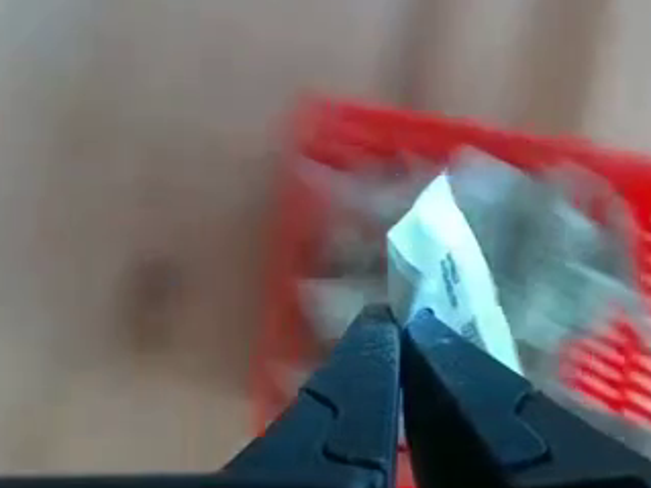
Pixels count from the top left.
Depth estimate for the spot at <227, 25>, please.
21.0 centimetres.

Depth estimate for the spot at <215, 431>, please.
22.5 centimetres.

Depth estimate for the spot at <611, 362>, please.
22.6 centimetres.

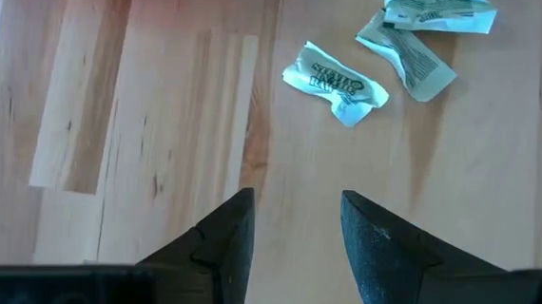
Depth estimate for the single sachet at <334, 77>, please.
18.2 centimetres.

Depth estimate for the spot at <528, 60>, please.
18.7 centimetres.

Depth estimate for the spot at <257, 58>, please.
19.5 centimetres.

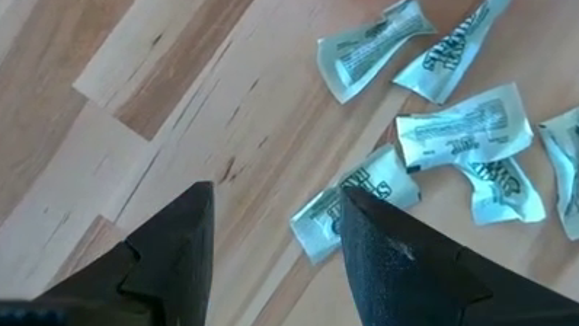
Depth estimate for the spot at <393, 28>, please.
22.3 centimetres.

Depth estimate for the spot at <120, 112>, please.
20.8 centimetres.

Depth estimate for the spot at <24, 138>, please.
20.1 centimetres.

